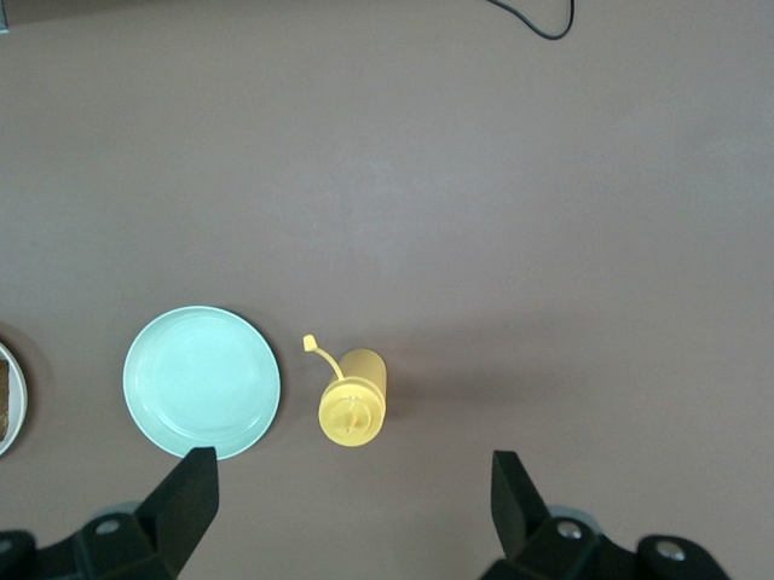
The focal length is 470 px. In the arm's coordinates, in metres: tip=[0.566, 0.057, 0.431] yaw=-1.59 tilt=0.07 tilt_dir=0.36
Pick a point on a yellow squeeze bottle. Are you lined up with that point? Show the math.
Yellow squeeze bottle: at (353, 404)
Where the gripper would land: (387, 321)
Error right in the image ~ -0.028 m
Error up in the image ~ -0.058 m
Image right, in the arm's axes = (cos(yaw), sin(yaw)) = (cos(-1.59), sin(-1.59)) = (-0.019, -1.000)
Image up, in the arm's axes = (-sin(yaw), cos(yaw)) = (1.000, -0.019)
Move = error right * image right + error up * image up = -0.028 * (-0.019, -1.000) + (-0.058) * (1.000, -0.019) = (-0.057, 0.029) m
Target = tip + move = (0.566, 0.057) + (-0.057, 0.029) = (0.509, 0.086) m
Distance to move = sqrt((-0.057)**2 + 0.029**2) = 0.064 m
Lined up (within 0.02 m)? 0.064 >= 0.02, so no
